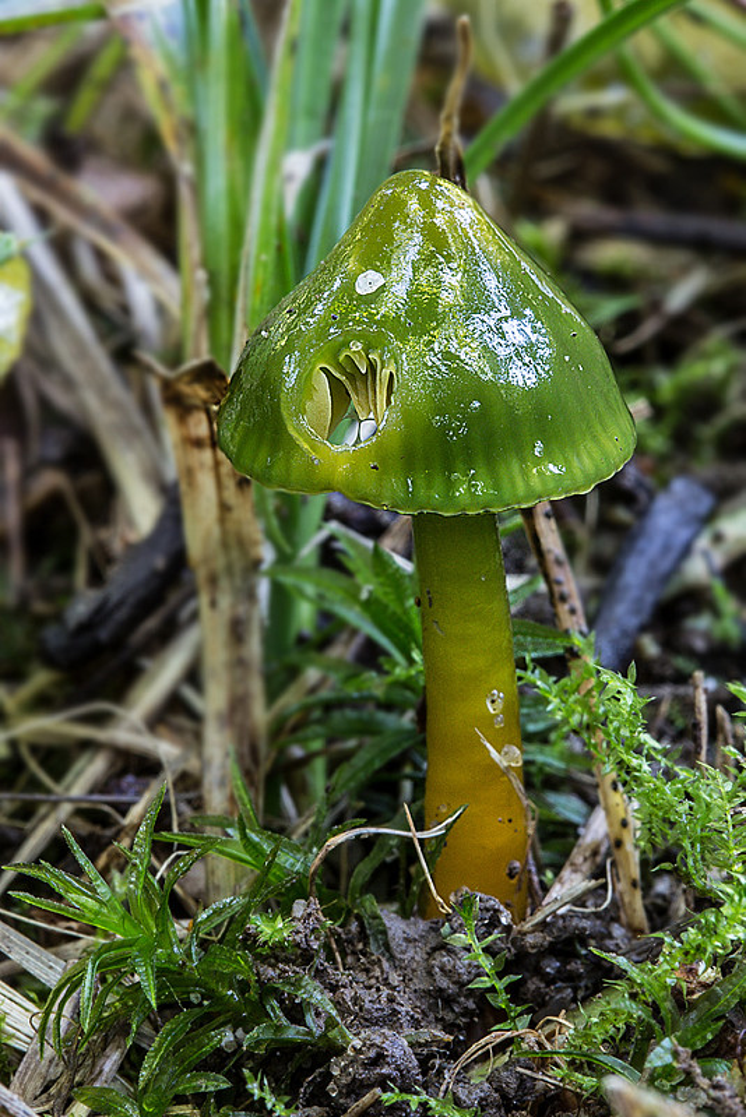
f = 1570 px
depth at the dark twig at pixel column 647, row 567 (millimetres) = 128
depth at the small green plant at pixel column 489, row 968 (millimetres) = 88
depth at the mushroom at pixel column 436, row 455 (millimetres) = 82
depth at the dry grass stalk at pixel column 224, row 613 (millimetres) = 116
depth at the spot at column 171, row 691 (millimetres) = 123
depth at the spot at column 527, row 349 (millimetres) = 84
